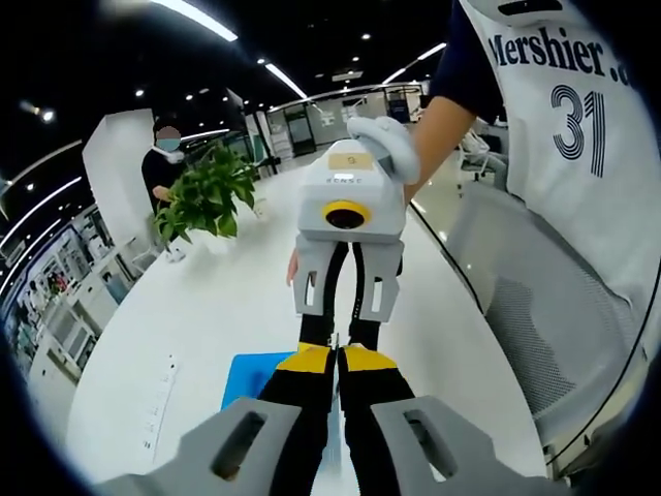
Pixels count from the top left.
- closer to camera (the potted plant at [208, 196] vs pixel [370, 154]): pixel [370, 154]
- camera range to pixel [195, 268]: 651 mm
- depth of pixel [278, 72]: 3255 mm
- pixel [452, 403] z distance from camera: 187 mm
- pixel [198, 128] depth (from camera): 3879 mm
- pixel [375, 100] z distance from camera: 4972 mm
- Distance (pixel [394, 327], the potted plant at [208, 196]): 546 mm
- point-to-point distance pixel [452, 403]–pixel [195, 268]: 791 mm
